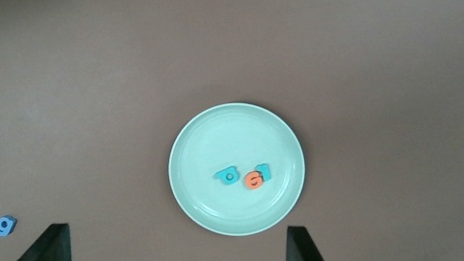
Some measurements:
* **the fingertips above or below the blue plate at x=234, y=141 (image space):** below
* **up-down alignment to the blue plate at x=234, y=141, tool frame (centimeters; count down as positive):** 5.0
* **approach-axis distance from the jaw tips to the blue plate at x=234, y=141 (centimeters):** 39.3
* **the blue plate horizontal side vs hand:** right
